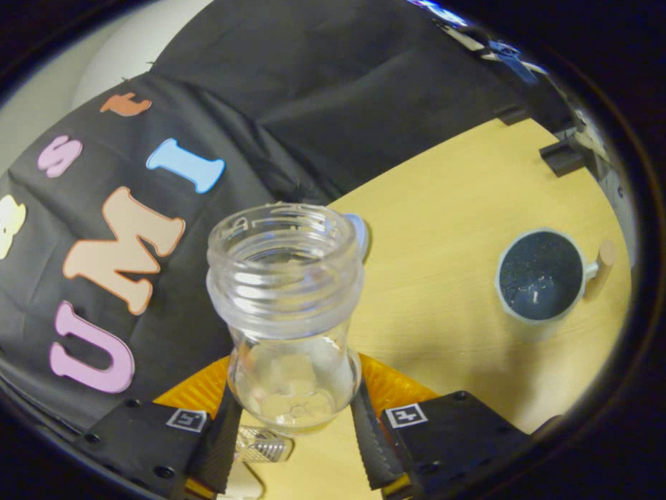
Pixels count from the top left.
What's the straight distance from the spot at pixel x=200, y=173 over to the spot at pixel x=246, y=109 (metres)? 0.432 meters
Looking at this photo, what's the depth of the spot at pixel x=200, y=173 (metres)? 0.694 meters
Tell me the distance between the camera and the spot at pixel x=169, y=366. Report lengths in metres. 0.458 meters
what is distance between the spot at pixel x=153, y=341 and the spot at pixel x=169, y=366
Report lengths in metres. 0.096 meters
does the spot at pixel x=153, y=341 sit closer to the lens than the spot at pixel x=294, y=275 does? no
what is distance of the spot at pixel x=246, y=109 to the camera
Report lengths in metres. 0.810 meters
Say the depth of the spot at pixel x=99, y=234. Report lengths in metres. 0.426 meters
